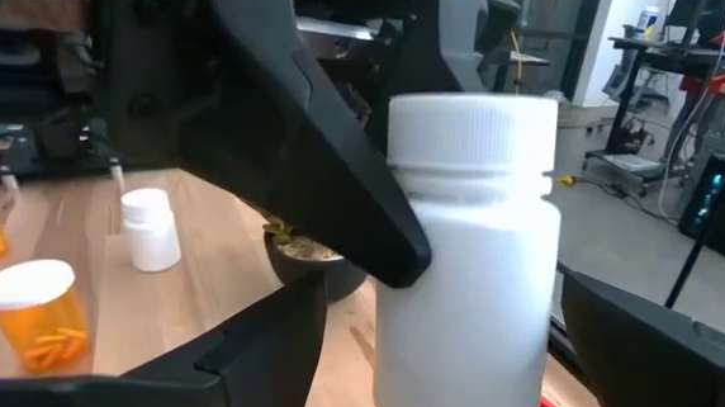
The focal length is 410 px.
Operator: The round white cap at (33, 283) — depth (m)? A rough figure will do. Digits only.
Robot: 0.26
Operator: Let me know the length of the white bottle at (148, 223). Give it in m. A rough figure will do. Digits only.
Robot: 0.08
